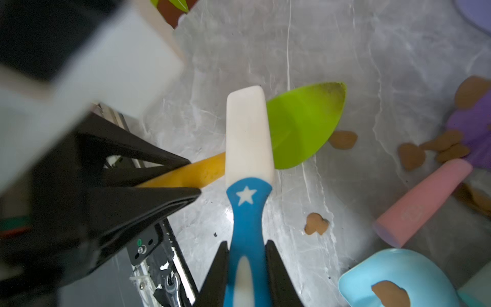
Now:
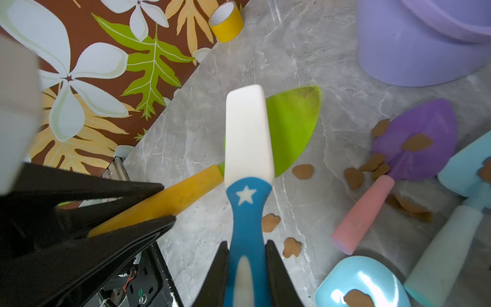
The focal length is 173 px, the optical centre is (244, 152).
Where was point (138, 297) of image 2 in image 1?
[137, 246]
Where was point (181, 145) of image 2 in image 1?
[187, 88]
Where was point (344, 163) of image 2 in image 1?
[400, 136]
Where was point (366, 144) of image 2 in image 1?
[437, 116]
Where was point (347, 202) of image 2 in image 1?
[396, 184]
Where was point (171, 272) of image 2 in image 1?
[172, 227]
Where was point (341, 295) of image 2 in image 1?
[369, 283]
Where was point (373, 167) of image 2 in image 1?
[442, 147]
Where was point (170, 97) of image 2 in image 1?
[174, 25]
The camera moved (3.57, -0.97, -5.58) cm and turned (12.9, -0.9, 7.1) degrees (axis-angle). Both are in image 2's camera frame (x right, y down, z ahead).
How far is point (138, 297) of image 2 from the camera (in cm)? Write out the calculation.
Same point in image 1: (137, 246)
Lens distortion: small, but non-square pixels can throw off triangulation
Depth by eye: about 31.4 cm
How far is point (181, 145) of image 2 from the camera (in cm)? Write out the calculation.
Same point in image 1: (187, 88)
Lens distortion: small
Without the rotation = (187, 88) rotated by (-12.9, 0.9, -7.1) degrees = (188, 136)
Parallax in y = 136 - 145 = -9 px, too small to triangulate
Depth by eye: about 42.7 cm
